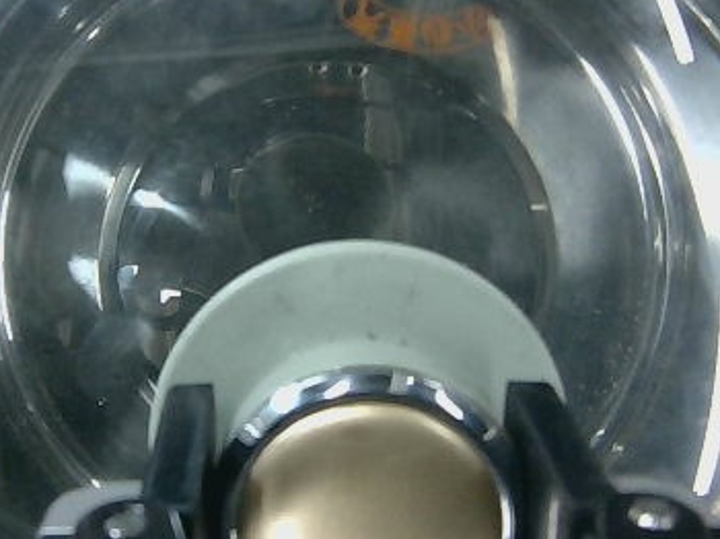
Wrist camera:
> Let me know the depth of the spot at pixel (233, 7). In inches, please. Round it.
About 8 in
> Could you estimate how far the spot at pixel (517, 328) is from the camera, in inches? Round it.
About 6 in
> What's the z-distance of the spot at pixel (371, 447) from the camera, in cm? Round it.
About 13 cm
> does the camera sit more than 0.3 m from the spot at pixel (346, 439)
No
